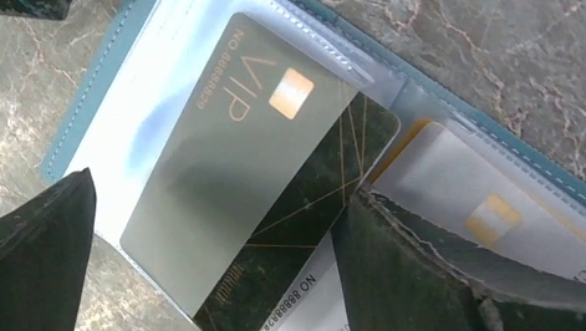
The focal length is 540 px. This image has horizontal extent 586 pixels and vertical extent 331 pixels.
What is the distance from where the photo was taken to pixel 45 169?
18.8 centimetres

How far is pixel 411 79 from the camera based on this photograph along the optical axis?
5.78 inches

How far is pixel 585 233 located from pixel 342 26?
0.261 feet

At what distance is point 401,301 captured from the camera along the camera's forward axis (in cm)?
9.8

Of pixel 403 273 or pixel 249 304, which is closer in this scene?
pixel 403 273

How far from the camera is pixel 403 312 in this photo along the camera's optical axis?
0.320 feet

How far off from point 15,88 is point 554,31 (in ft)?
0.558

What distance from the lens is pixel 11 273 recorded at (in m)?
0.085

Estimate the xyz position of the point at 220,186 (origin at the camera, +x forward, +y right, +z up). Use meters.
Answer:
(0.148, -0.020, -0.006)

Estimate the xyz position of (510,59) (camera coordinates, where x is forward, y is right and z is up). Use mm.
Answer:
(140, 53, 27)

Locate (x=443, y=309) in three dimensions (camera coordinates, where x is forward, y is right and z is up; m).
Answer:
(0.081, 0.021, -0.020)

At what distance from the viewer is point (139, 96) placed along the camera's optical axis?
0.164m

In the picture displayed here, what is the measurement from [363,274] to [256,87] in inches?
2.10

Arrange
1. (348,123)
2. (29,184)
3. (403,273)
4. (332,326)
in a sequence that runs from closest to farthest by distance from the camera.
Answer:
(403,273) < (348,123) < (332,326) < (29,184)

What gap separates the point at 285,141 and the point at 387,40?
0.039 metres

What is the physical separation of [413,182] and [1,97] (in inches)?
5.79

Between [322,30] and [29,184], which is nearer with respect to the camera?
[322,30]

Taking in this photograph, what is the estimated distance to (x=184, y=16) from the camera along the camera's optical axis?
15.2 centimetres

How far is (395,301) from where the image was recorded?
101mm

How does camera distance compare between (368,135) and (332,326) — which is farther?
(332,326)

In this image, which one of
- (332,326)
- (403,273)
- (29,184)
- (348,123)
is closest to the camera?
(403,273)

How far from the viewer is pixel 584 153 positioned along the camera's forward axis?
0.463 feet
